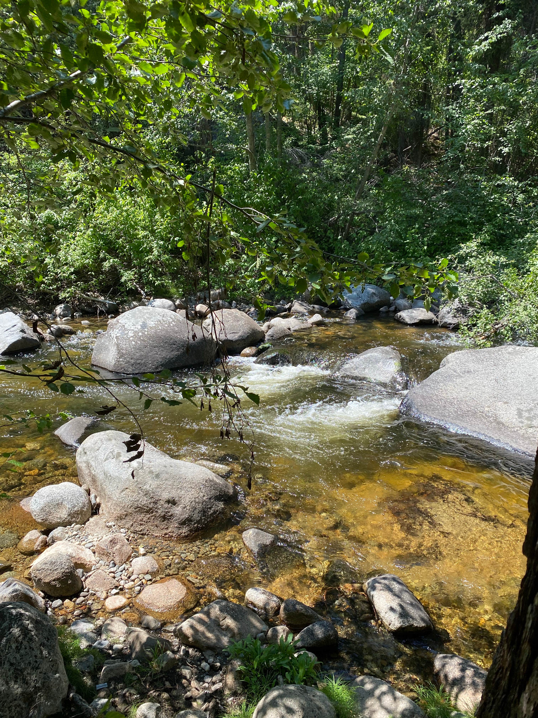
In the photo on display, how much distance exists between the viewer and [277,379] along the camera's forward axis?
8523mm

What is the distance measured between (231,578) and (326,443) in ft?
8.95

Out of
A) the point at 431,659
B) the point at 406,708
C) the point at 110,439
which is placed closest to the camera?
the point at 406,708

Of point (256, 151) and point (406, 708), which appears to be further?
point (256, 151)

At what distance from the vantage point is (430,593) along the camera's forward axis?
146 inches

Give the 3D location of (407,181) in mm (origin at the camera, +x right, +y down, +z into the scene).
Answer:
(4965, -6353, 16281)

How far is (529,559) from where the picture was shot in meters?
1.31

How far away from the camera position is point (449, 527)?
4520 mm

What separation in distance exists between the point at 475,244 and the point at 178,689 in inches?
438

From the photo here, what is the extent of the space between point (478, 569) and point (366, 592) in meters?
1.11

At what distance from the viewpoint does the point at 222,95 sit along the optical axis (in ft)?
8.36

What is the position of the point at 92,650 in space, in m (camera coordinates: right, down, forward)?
(-1.06, 1.75, 2.73)

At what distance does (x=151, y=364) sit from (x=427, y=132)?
18.5m

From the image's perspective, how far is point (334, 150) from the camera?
57.4 feet

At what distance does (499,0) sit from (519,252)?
9.95 m

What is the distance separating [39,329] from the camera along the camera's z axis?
35.9 ft

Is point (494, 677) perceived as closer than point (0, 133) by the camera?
Yes

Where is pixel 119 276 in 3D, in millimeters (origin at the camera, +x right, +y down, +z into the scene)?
(-4228, -2317, 12859)

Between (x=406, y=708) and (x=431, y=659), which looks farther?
(x=431, y=659)

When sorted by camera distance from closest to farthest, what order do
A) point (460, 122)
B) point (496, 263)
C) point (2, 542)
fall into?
point (2, 542) < point (496, 263) < point (460, 122)

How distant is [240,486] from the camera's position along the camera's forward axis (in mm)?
5020

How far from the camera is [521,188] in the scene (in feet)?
47.5

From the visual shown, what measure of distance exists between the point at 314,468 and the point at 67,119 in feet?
14.0
